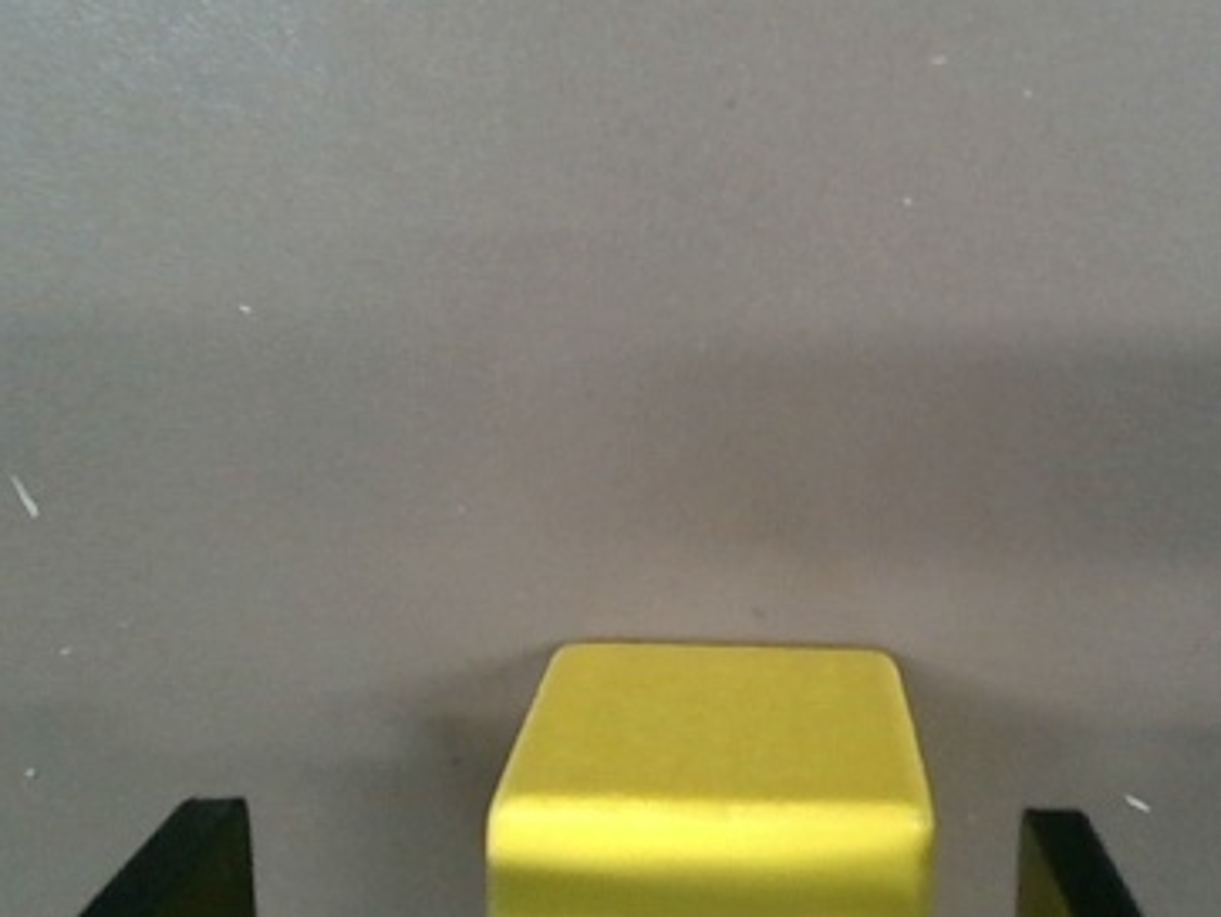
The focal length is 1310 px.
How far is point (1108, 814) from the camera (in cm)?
19.4
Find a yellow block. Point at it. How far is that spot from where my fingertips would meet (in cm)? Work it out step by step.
Where the fingertips would meet: pixel (647, 841), depth ≈ 16.4 cm
Yellow block: pixel (713, 817), depth ≈ 14.6 cm
Forward = object depth − fingertip depth = 14.6 − 16.4 = -1.8 cm
Right of the fingertips ≈ 0.9 cm
Down from the fingertips ≈ -0.9 cm
Straight-line distance = √(forward² + right² + down²) = √((-1.8)² + 0.9² + (-0.9)²) = 2.2 cm
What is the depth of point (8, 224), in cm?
18.1
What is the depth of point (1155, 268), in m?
0.18
